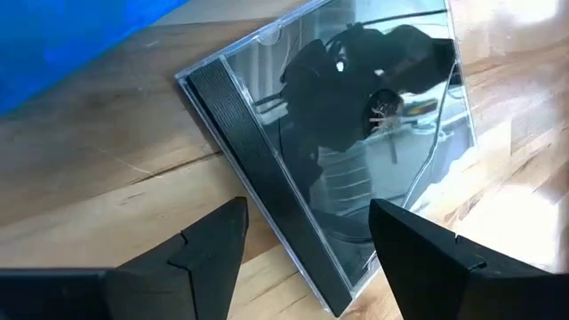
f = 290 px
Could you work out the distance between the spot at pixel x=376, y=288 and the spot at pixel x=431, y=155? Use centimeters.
8.4 cm
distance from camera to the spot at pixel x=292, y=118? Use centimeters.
11.3 cm
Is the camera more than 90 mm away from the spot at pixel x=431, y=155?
yes
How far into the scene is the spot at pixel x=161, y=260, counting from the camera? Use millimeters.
60 mm
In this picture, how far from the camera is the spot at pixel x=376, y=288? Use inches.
6.2 in
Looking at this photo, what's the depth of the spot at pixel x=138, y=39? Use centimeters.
8.1 cm
